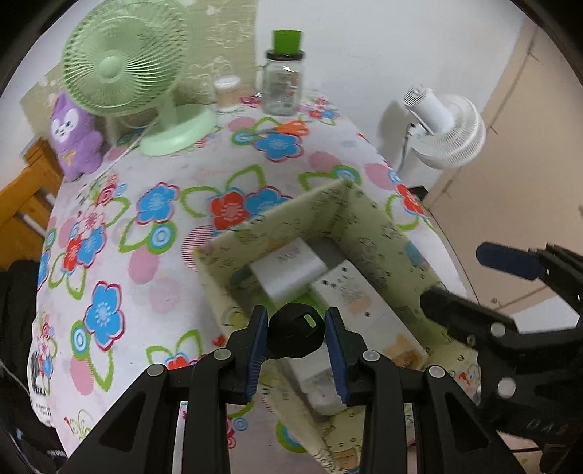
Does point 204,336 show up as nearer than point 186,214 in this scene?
Yes

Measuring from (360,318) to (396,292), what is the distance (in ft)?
0.16

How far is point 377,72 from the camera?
46.4 centimetres

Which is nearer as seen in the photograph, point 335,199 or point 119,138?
point 335,199

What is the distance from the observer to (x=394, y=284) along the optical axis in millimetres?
192

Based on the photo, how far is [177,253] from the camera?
256 mm

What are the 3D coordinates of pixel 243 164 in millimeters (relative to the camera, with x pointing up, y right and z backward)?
(143, -80, -327)

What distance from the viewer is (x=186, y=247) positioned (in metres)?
0.26

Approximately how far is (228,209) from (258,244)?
0.415 feet

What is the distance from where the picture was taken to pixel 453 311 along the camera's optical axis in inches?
3.20

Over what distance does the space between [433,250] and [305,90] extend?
49.3 cm

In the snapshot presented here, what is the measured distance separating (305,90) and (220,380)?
62.0cm

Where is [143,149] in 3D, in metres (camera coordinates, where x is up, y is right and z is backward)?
(0.209, -0.298, -0.335)

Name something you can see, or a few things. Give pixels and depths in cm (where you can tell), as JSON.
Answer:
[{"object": "swab pot", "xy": [228, 95], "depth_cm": 36.6}, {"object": "flowered tablecloth", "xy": [153, 255], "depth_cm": 25.2}, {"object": "green lid", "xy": [286, 42]}, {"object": "purple plush", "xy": [75, 139]}, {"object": "yellow-green patterned box", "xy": [302, 208], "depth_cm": 18.4}, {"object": "green desk fan", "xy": [128, 73]}]

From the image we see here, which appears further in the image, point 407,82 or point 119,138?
point 407,82

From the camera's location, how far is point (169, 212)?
0.28 meters

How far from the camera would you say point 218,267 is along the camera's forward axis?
0.584 ft

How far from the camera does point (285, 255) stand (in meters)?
0.20
